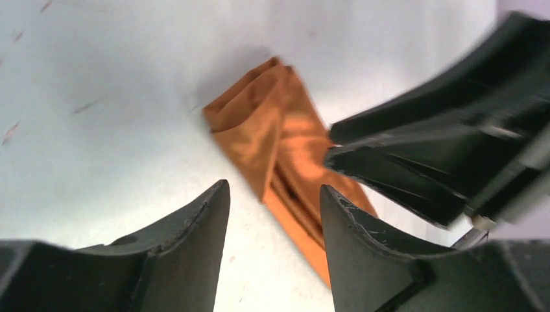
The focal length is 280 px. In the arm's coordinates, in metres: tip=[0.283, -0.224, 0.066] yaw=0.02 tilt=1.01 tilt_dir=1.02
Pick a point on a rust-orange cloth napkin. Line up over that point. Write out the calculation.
Rust-orange cloth napkin: pixel (262, 118)
Spot straight below the gripper: (219, 177)
Offset right in the picture ~ 0.015 m
Offset up in the picture ~ 0.040 m
Picture right, in the arm's axes = (cos(yaw), sin(yaw)) = (cos(0.02), sin(0.02)) = (1.000, 0.020)
Picture up, in the arm's axes = (-sin(yaw), cos(yaw)) = (-0.020, 1.000)
Move = offset right * picture right + offset up * picture up = 0.015 * (1.000, 0.020) + 0.040 * (-0.020, 1.000) = (0.014, 0.040) m
Target = tip + move = (0.283, -0.224) + (0.014, 0.040) = (0.297, -0.184) m
Distance to move = sqrt(0.014**2 + 0.040**2) = 0.042 m
Lined up to begin with (within 0.02 m)? 0.042 >= 0.02, so no
